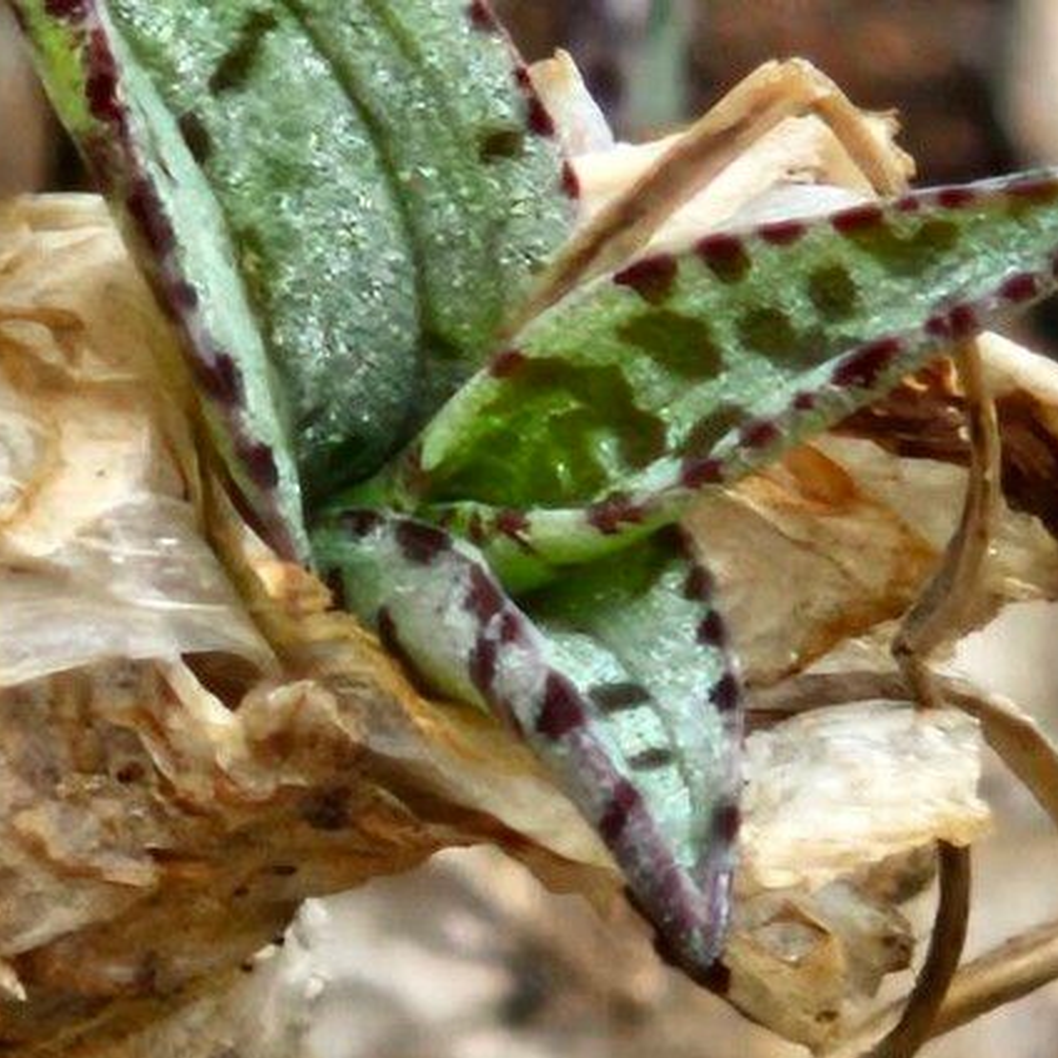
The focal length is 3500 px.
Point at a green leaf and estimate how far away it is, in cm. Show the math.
Position in the image: (585, 694)
Edges: (365, 510), (734, 844)
Size in the image = √((734 − 365)² + (844 − 510)²) = 498 px
Real size ≈ 1.8 cm
Distance from the camera = focal length × real size ÷ size in the image = 3500 × 1.8 ÷ 498 = 12.7 cm
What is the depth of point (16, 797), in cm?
13.9
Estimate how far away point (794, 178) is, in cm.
15.0
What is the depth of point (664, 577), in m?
0.13
